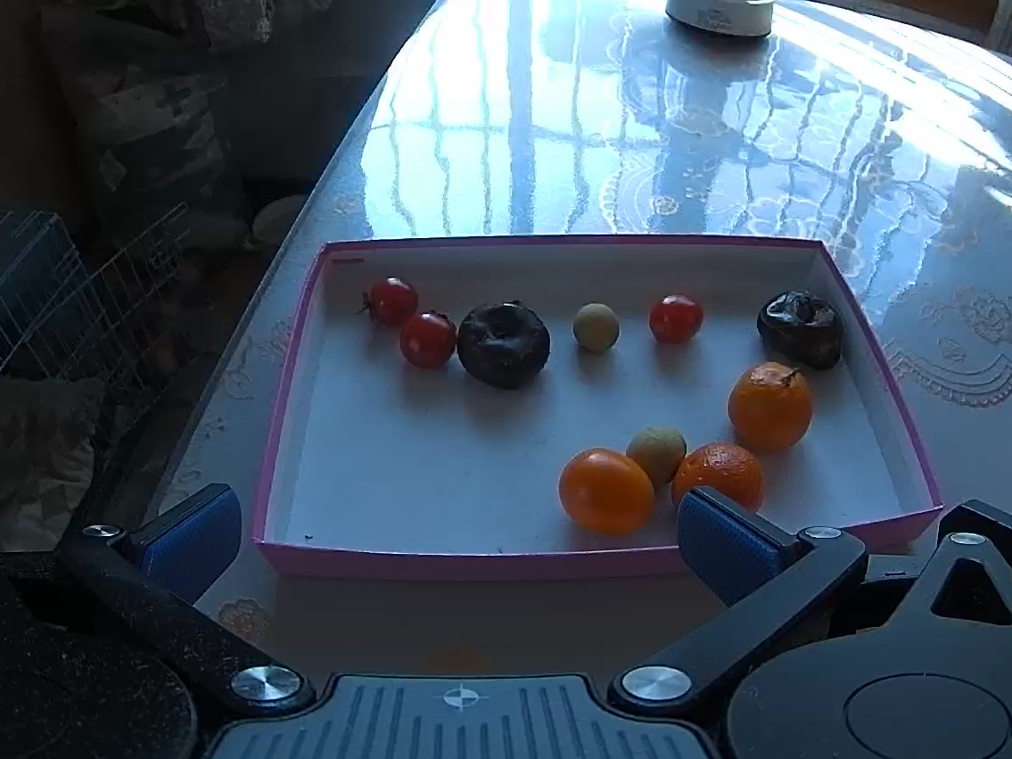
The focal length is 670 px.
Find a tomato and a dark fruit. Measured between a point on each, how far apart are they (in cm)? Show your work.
Tomato: pixel (429, 336), depth ≈ 32.5 cm
Dark fruit: pixel (801, 324), depth ≈ 31.8 cm
Gap in the image plane ≈ 19.4 cm
Depth gap = 32.5 - 31.8 = 0.7 cm
Straight-line distance = √(gap in the image plane² + depth gap²) = √(19.4² + 0.7²) = 19.4 cm
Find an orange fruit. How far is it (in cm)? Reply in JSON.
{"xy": [771, 405], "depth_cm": 28.1}
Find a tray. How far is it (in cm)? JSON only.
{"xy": [395, 469], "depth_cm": 29.5}
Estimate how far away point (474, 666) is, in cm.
23.1
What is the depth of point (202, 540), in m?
0.117
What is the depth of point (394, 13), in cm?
129.0
